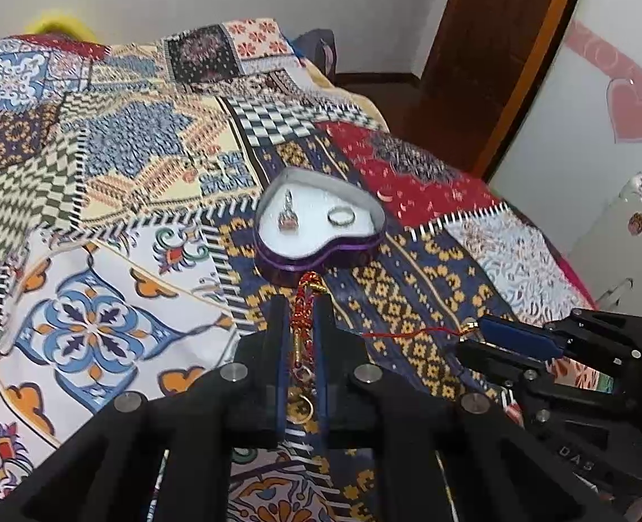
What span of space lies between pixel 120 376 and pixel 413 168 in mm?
327

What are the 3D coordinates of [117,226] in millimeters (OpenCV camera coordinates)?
(-167, -24, 248)

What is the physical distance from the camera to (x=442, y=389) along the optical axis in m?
0.206

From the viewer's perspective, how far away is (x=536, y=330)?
17.4 centimetres

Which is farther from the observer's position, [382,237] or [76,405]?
[382,237]

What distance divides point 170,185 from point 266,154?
0.104 m

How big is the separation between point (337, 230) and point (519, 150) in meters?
1.140

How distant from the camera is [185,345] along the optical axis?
7.91 inches

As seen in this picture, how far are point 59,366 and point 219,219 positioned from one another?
6.94 inches

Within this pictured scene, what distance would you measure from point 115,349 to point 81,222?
0.458ft

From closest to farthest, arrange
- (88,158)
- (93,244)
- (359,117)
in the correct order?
(93,244) → (88,158) → (359,117)

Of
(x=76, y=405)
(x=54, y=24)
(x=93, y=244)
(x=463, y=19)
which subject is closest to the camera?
(x=76, y=405)

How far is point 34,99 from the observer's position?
1.146 feet

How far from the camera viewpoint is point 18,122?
0.326m

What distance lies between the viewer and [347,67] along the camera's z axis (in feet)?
5.697

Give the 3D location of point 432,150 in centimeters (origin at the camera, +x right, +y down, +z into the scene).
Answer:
(57.4, -54.4, 162.8)

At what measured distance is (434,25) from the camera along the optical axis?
5.557ft

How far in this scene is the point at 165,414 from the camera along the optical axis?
2.64 inches

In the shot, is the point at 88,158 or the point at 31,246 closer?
the point at 31,246

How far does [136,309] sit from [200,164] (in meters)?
0.160

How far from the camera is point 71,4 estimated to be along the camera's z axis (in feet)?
2.418

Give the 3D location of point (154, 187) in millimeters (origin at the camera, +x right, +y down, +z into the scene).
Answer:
(-146, -62, 275)

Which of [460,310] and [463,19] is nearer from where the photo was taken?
[460,310]
